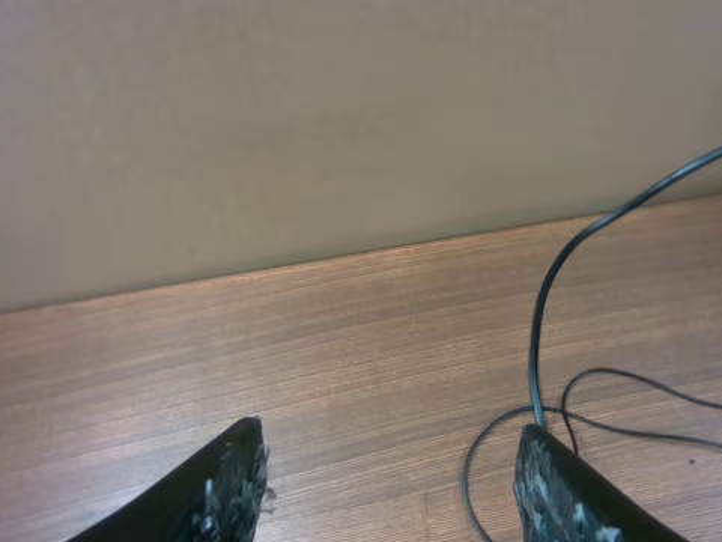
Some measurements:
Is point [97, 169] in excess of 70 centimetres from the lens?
no
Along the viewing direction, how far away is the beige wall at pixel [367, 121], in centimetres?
47.1 centimetres
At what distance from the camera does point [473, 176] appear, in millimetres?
545 millimetres
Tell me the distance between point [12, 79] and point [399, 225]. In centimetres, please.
38.6 centimetres
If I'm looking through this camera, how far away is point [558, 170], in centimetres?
55.2 centimetres
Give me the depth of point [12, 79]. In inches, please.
15.8 inches
